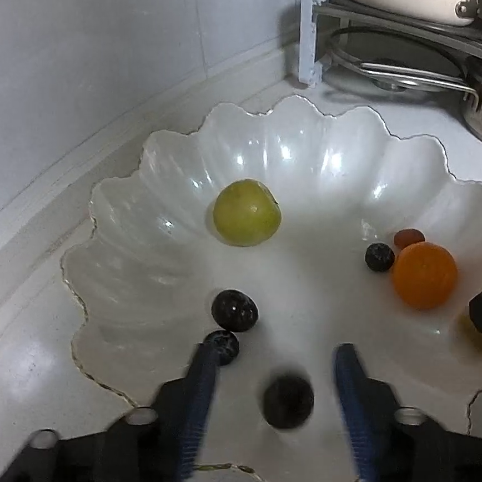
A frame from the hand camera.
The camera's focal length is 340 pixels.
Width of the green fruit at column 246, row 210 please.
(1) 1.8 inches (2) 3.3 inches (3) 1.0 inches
1
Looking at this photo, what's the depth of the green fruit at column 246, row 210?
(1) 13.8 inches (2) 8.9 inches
2
